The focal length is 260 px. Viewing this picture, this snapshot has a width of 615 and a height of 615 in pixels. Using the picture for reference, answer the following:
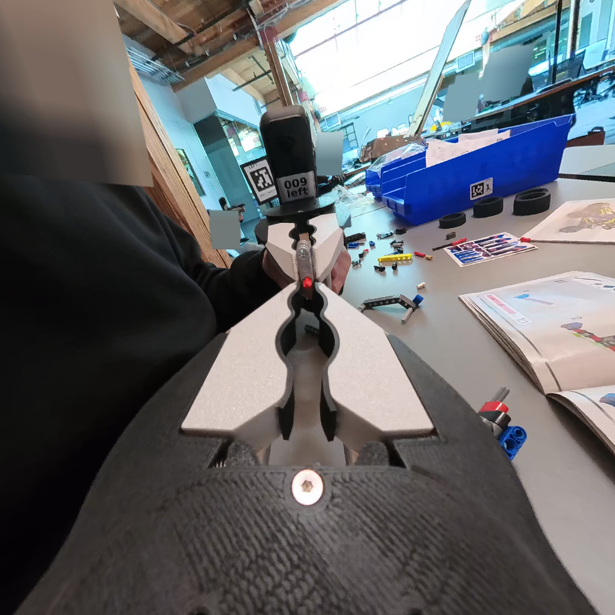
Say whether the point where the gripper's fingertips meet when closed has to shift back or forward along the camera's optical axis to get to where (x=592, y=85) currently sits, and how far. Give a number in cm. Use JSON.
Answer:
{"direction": "forward", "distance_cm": 399.7}

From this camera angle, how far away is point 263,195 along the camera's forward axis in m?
1.788

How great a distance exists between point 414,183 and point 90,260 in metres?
0.512

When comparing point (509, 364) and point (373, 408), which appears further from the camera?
point (509, 364)

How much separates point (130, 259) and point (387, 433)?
27.2 cm

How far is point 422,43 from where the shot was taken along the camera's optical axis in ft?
15.126

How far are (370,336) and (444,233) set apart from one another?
442mm

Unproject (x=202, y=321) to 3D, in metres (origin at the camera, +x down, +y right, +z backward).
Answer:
(0.016, -0.123, -0.303)

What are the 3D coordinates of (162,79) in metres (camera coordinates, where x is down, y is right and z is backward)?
(-3.733, -2.369, -4.227)

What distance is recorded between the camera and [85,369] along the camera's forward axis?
0.603 feet

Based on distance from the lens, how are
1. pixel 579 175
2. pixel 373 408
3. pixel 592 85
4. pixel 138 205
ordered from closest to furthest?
pixel 373 408
pixel 138 205
pixel 579 175
pixel 592 85

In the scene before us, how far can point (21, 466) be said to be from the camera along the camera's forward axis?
14.3cm

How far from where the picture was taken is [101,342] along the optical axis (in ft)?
0.655

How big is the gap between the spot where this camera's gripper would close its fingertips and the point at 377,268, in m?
0.283

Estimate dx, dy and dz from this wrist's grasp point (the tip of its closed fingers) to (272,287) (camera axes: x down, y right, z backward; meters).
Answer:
(-0.012, -0.046, -0.189)

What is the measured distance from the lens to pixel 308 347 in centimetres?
29.4

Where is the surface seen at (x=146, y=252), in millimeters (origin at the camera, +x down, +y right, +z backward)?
(-56, -166, -266)

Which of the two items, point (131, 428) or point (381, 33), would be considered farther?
point (381, 33)

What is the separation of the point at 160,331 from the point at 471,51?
6741mm

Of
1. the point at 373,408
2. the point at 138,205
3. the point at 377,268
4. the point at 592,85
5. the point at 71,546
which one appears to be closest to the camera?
the point at 71,546

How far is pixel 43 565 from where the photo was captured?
0.146 m

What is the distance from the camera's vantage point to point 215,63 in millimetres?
4265

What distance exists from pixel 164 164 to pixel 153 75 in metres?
4.890

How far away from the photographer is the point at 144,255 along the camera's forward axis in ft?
0.859

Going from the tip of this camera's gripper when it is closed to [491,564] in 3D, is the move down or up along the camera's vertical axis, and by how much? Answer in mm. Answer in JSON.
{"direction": "down", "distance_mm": 55}

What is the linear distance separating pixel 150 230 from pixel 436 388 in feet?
1.144

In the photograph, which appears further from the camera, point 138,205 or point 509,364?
point 138,205
